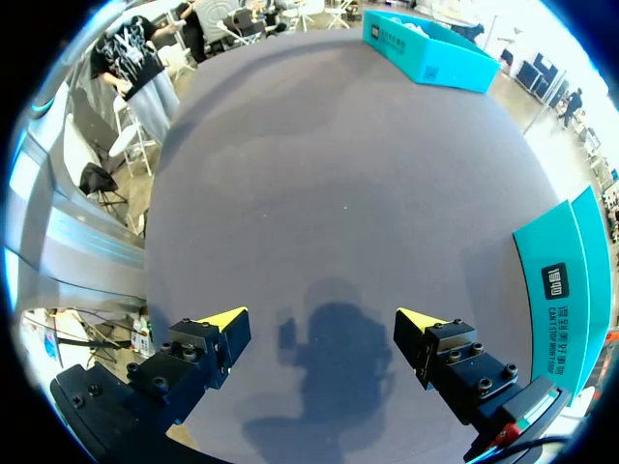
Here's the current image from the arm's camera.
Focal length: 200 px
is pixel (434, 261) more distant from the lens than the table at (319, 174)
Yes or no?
no
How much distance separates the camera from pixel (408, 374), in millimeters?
200 millimeters
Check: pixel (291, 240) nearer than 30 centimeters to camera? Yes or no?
yes
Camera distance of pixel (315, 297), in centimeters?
23.7 centimeters
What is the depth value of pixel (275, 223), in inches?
10.5 inches
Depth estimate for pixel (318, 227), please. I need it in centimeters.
26.3 centimeters
